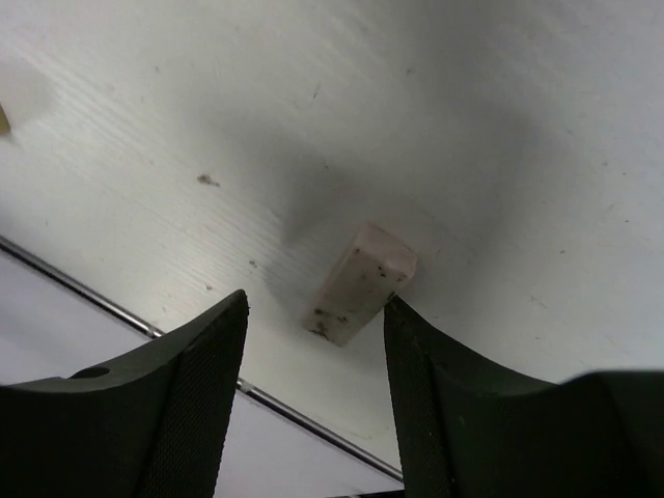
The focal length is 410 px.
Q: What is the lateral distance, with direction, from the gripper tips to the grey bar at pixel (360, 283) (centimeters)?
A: 1.6 centimeters right
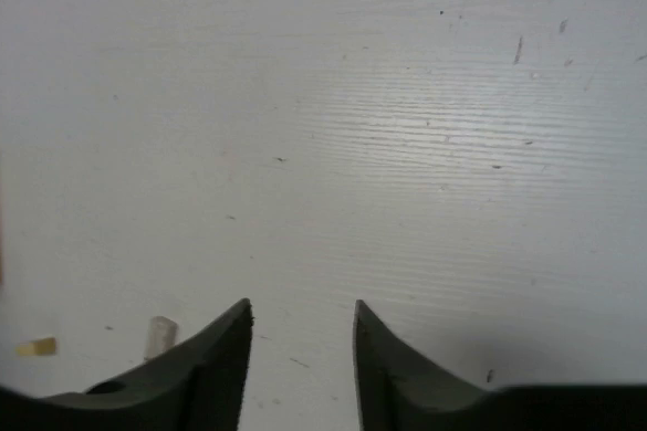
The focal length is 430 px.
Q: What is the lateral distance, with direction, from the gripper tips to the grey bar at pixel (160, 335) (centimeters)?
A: 13.3 centimeters left
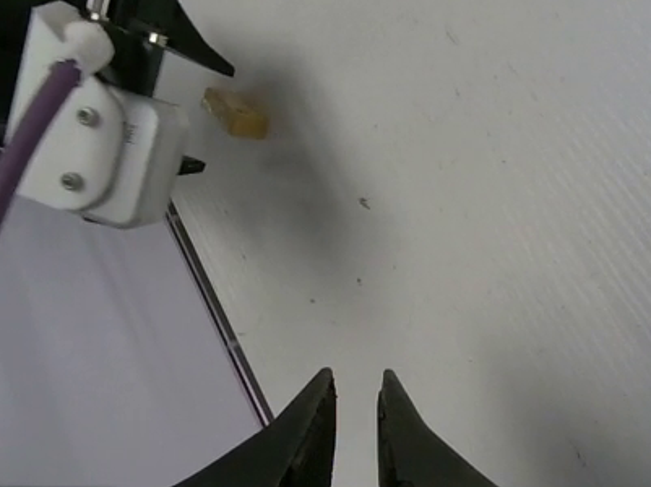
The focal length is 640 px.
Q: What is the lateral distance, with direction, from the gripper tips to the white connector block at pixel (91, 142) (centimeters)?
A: 8.1 centimeters left
